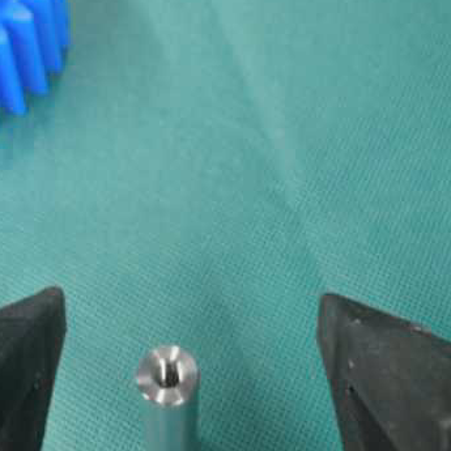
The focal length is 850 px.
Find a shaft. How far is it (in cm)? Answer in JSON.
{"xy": [167, 409], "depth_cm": 16.1}
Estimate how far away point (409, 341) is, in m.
0.123
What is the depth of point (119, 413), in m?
0.205
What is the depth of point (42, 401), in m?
0.143
